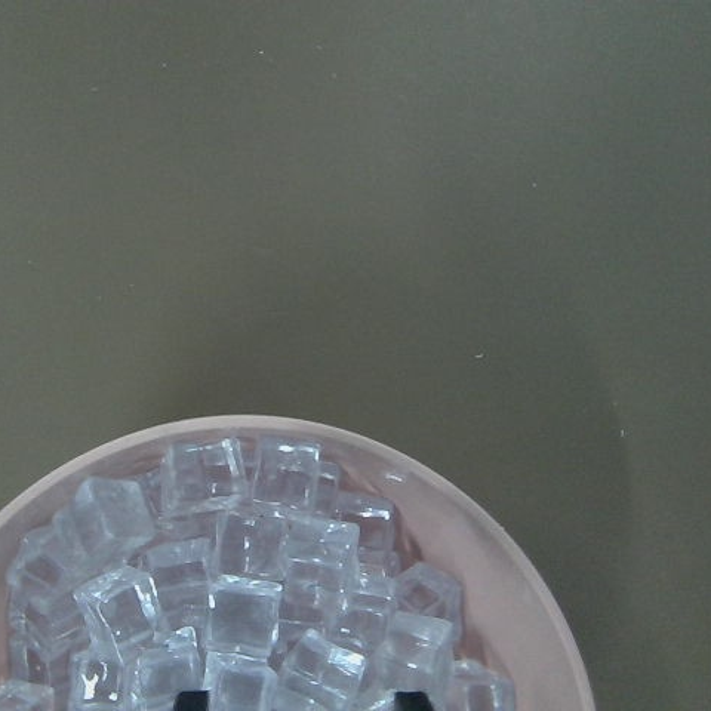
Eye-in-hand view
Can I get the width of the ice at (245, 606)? 2.3cm or so.
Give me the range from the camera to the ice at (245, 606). It's roughly 22.8cm from the lens.
